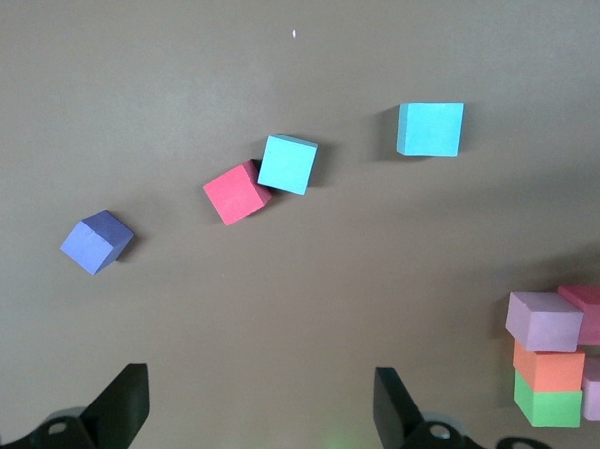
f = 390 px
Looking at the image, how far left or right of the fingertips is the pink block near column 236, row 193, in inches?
Left: 2.1 in.

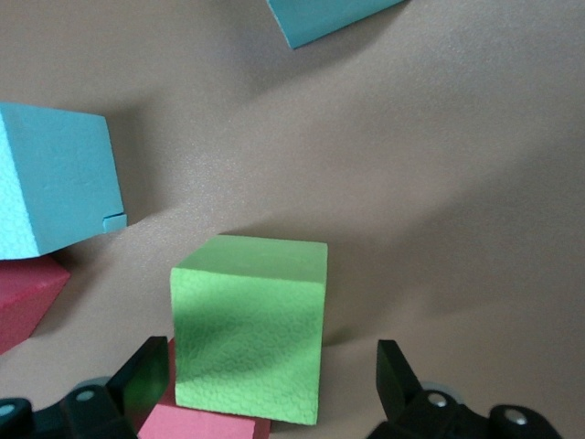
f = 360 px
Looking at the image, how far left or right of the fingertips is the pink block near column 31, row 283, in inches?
Left: 5.1 in.

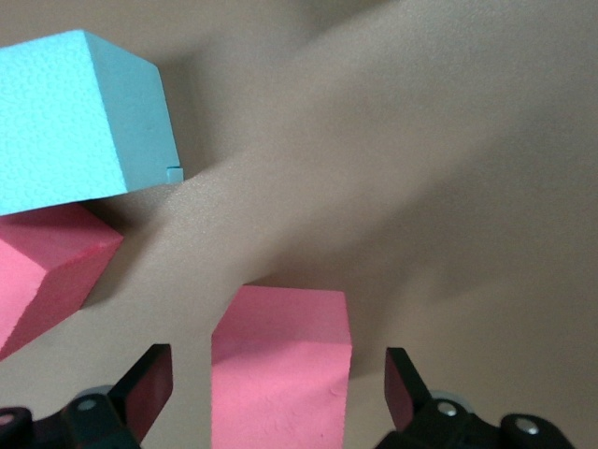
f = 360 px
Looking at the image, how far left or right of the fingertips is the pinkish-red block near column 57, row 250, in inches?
Left: 4.0 in.

